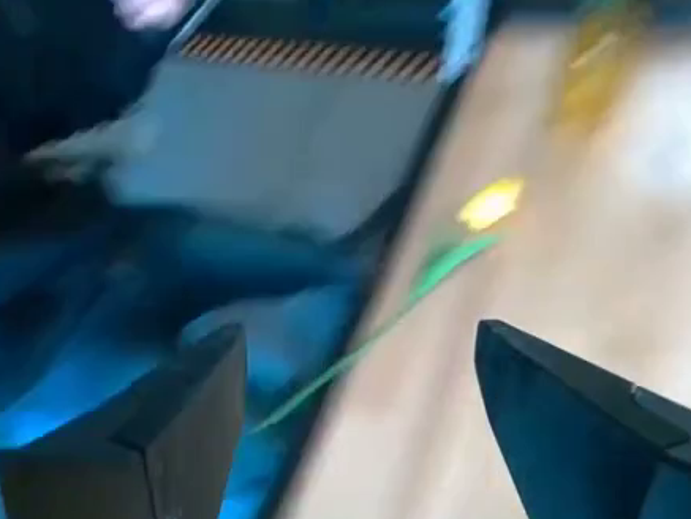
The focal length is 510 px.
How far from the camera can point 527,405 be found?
0.287 feet

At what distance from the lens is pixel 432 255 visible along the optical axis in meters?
0.512

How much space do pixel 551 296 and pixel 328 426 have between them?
23.2cm

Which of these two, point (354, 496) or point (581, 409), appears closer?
point (581, 409)

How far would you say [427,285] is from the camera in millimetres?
493

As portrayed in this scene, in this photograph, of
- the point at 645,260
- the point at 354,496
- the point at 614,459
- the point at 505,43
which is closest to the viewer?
the point at 614,459

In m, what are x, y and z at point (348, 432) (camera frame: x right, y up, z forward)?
(0.002, -0.142, 0.423)

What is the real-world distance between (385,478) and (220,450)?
1.155 feet

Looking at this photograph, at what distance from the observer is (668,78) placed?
2.034 ft

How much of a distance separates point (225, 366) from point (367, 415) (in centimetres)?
36.6

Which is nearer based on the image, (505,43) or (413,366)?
(413,366)

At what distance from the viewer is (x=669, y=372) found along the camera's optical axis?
1.403 feet

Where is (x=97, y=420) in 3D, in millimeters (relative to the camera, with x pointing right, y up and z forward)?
(-32, -20, 63)

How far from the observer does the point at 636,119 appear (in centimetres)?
58.8

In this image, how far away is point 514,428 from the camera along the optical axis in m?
0.092

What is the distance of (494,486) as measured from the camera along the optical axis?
39.4 cm

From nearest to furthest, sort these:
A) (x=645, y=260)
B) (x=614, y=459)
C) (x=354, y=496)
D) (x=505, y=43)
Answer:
(x=614, y=459)
(x=354, y=496)
(x=645, y=260)
(x=505, y=43)

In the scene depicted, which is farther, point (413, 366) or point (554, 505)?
point (413, 366)

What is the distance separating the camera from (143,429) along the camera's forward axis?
0.199 feet

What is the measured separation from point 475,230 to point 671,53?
359mm

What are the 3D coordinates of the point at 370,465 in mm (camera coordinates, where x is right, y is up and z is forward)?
(19, -164, 408)
